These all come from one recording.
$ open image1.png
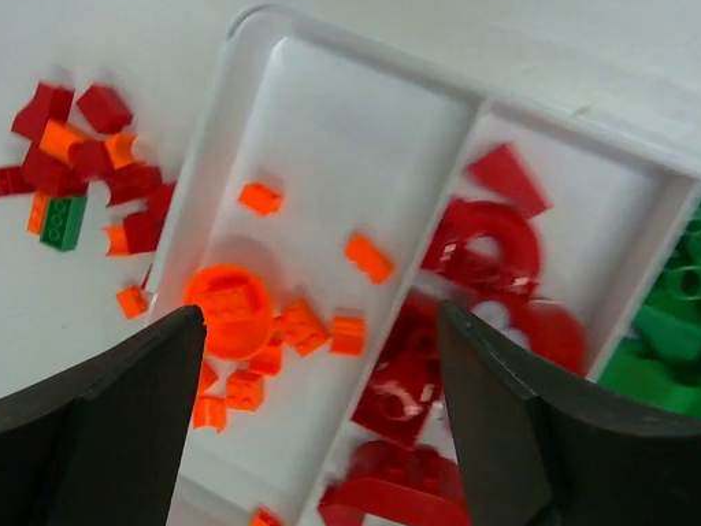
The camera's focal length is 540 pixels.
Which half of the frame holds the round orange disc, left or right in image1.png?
left
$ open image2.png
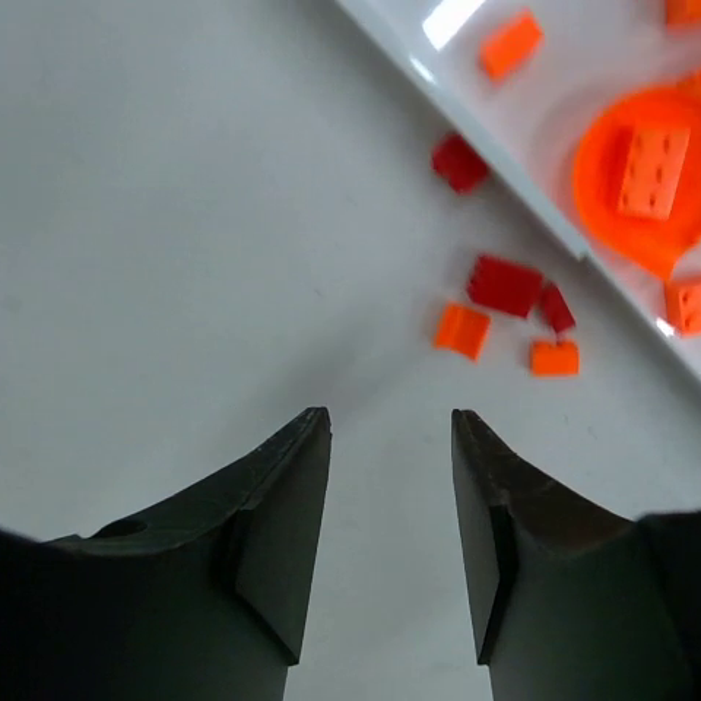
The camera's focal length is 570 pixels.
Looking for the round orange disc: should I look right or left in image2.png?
right
